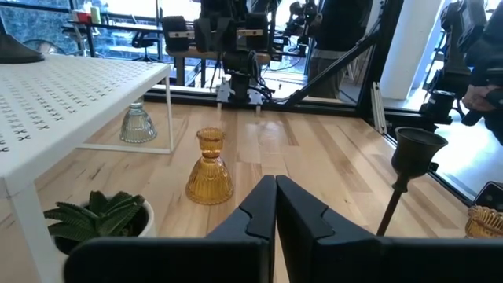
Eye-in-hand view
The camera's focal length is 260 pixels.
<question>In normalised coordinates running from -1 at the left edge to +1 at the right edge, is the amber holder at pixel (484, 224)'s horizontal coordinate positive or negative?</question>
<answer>positive</answer>
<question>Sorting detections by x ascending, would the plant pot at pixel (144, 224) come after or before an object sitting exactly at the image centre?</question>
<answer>before</answer>
